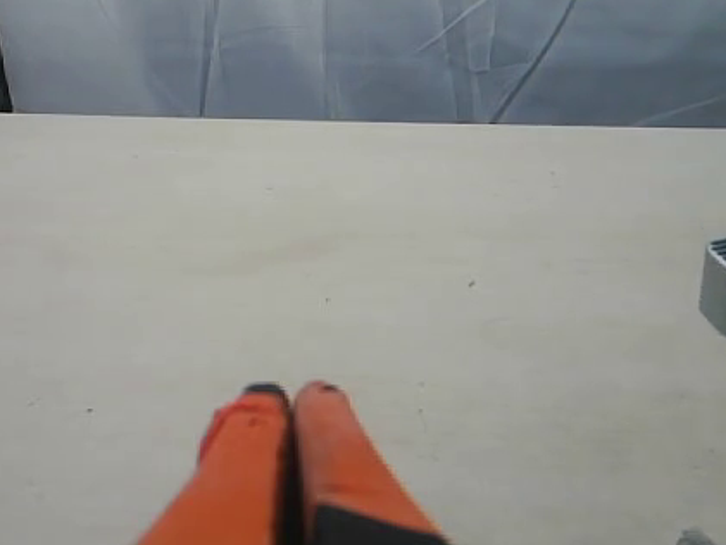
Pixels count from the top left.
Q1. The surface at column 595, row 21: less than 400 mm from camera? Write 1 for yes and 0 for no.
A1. 0

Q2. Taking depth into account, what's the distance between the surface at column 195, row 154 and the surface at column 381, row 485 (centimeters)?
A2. approximately 57.1 cm

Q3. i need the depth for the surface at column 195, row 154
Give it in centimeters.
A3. approximately 63.6 cm

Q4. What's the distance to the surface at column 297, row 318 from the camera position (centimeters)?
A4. approximately 46.7 cm

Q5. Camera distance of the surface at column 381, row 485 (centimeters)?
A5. approximately 9.1 cm

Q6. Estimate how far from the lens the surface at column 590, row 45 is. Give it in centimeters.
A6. approximately 81.2 cm

